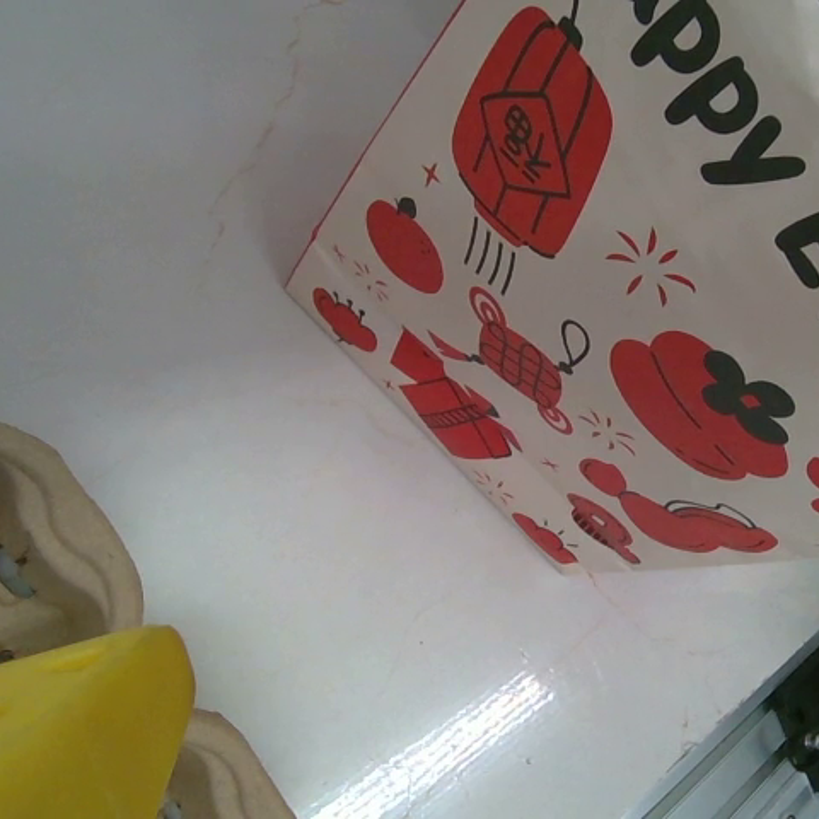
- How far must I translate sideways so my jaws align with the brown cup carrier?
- About 146 millimeters to the left, I think.
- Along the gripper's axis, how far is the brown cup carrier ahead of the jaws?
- Roughly 95 millimeters.
